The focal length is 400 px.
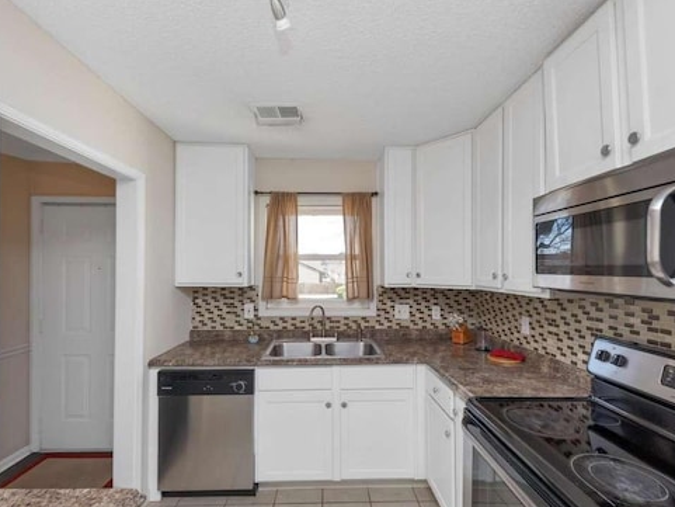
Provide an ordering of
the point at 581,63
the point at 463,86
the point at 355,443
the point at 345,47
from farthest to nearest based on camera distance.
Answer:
the point at 355,443 → the point at 463,86 → the point at 345,47 → the point at 581,63

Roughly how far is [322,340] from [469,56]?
7.18 feet

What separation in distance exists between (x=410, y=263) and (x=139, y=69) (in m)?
1.97

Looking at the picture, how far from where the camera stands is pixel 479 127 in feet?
8.19

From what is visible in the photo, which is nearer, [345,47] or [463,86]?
[345,47]

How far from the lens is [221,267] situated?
2.97 meters

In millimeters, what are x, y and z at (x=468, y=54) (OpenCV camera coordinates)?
(568, -857, 1709)

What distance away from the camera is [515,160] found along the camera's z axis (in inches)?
78.3

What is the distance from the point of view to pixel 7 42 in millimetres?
1516

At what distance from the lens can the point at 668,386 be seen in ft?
4.00

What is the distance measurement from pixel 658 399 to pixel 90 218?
3.80 metres

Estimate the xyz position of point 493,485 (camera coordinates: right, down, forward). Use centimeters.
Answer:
(56, 82, 137)

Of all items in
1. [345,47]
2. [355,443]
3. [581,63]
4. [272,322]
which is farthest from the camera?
[272,322]

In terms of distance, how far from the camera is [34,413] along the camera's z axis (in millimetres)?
3349

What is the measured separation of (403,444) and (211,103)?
7.72ft

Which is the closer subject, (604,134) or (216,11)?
(604,134)

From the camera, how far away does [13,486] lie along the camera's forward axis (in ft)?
9.27

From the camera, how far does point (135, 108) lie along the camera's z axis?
2440 mm

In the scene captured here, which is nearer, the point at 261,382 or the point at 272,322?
the point at 261,382

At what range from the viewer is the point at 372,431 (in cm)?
257

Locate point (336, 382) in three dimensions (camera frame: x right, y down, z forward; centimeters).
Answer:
(0, 83, 258)

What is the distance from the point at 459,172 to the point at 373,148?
712 millimetres

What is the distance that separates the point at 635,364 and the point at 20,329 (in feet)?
13.1
